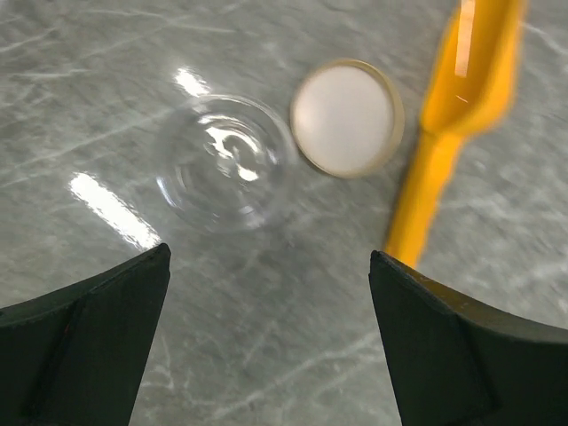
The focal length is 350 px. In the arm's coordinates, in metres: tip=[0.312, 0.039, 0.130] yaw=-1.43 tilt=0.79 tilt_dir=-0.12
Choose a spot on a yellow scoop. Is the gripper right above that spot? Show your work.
Yellow scoop: pixel (472, 86)
Going straight down, the gripper lands at: (237, 219)
Error right in the image: about 0.161 m
Error up in the image: about 0.097 m
Image right, in the arm's axes = (cos(yaw), sin(yaw)) = (cos(-1.43), sin(-1.43)) = (0.140, -0.990)
Image up, in the arm's axes = (-sin(yaw), cos(yaw)) = (0.990, 0.140)
Move = error right * image right + error up * image up = 0.161 * (0.140, -0.990) + 0.097 * (0.990, 0.140) = (0.119, -0.146) m
Goal = tip + move = (0.312, 0.039) + (0.119, -0.146) = (0.431, -0.107) m
Distance to move = sqrt(0.119^2 + (-0.146)^2) = 0.188 m
Lined up (within 0.02 m)? 0.188 >= 0.02, so no
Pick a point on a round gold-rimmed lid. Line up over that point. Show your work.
Round gold-rimmed lid: pixel (346, 111)
Going straight down, the gripper lands at: (237, 219)
Error right in the image: about 0.083 m
Error up in the image: about 0.083 m
Image right, in the arm's axes = (cos(yaw), sin(yaw)) = (cos(-1.43), sin(-1.43)) = (0.140, -0.990)
Image up, in the arm's axes = (-sin(yaw), cos(yaw)) = (0.990, 0.140)
Move = error right * image right + error up * image up = 0.083 * (0.140, -0.990) + 0.083 * (0.990, 0.140) = (0.094, -0.071) m
Goal = tip + move = (0.312, 0.039) + (0.094, -0.071) = (0.406, -0.032) m
Distance to move = sqrt(0.094^2 + (-0.071)^2) = 0.118 m
Lined up to begin with (within 0.02 m)? 0.118 >= 0.02, so no
